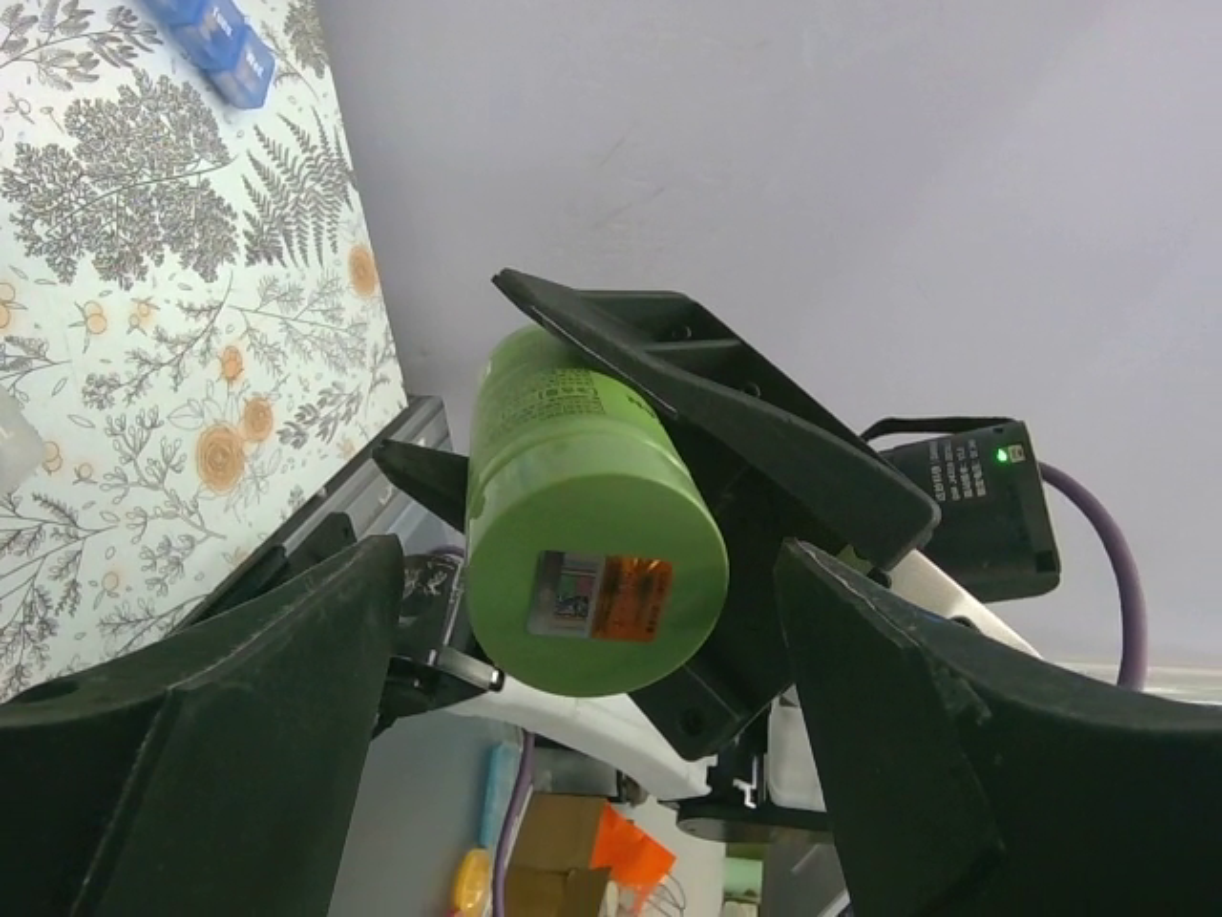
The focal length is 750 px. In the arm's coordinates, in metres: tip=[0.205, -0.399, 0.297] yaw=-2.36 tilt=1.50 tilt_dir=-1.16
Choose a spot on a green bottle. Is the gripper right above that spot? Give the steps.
Green bottle: at (596, 549)
Going straight down, the gripper lands: left of the image
Error right in the image: about -0.016 m (as if seen from straight overhead; perspective puts the point's pixel right of the landing spot)
Error up in the image: about -0.001 m
Image right, in the arm's axes = (cos(yaw), sin(yaw)) = (cos(-2.36), sin(-2.36)) = (-0.710, -0.704)
Image up, in the arm's axes = (-sin(yaw), cos(yaw)) = (0.704, -0.710)
Move = error right * image right + error up * image up = -0.016 * (-0.710, -0.704) + (-0.001) * (0.704, -0.710) = (0.011, 0.012) m
Goal = tip + move = (0.205, -0.399) + (0.011, 0.012) = (0.216, -0.387) m
Distance to move = sqrt(0.011^2 + 0.012^2) = 0.016 m
Lined up (within 0.02 m)? 0.016 < 0.02, so yes
